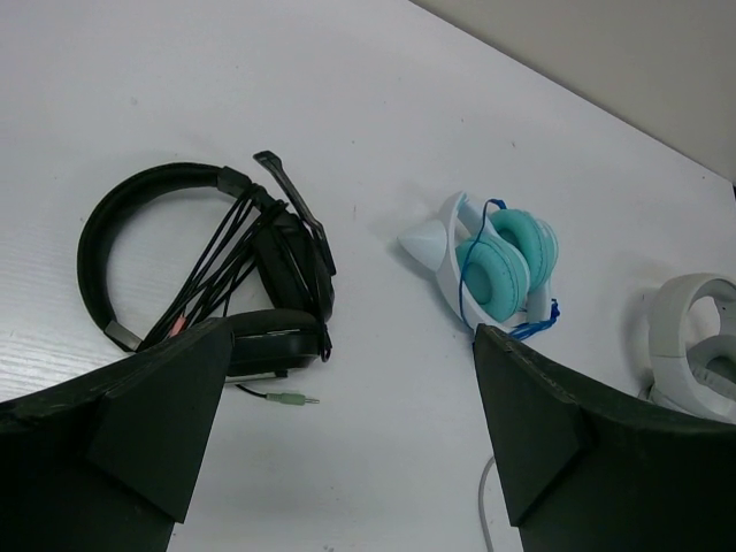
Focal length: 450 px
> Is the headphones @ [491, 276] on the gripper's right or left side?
right
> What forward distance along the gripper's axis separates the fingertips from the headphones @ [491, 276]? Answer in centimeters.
around 18.4 centimeters
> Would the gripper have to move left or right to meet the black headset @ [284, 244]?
left
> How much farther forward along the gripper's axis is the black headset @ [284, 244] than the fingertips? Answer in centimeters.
around 15.1 centimeters
